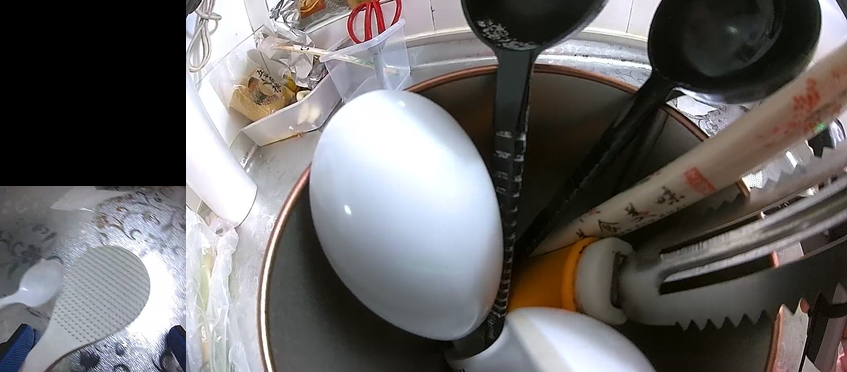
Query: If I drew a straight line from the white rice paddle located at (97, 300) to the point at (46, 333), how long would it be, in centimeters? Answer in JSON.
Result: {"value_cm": 4.8}
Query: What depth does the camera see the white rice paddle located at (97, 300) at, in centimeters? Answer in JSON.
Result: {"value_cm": 12.8}
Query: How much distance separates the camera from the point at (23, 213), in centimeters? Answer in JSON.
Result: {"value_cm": 18.0}
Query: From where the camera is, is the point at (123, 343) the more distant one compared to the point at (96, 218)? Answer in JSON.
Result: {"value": false}
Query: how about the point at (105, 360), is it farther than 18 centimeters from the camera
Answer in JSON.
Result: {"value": false}
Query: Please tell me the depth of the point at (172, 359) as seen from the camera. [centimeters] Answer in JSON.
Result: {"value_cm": 10.3}
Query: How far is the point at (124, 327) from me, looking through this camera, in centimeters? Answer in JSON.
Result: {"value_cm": 11.7}
